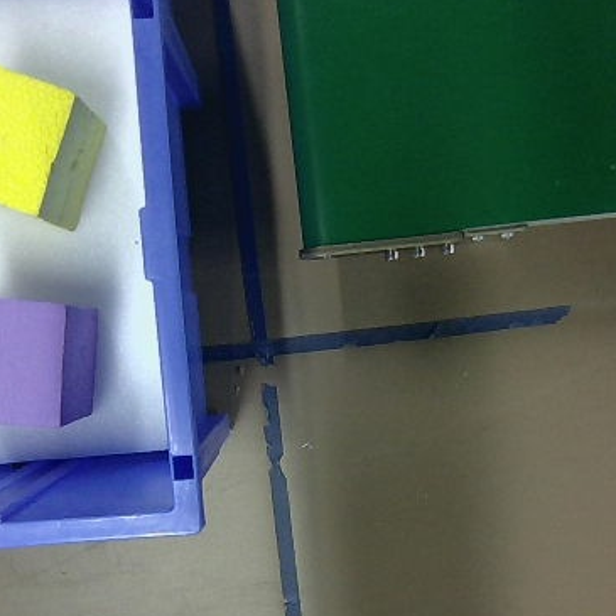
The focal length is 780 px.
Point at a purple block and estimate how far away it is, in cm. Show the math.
Pixel: (16, 358)
Edge pixels: (14, 423), (21, 300)
Apparent size = sqrt((21 - 14)^2 + (423 - 300)^2) = 123 px
Actual size: about 5.9 cm
Depth = focal length * actual size / apparent size = 780 * 5.9 / 123 = 37.4 cm
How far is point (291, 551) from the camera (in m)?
0.478
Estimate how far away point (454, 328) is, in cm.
46.1
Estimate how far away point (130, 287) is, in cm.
42.8
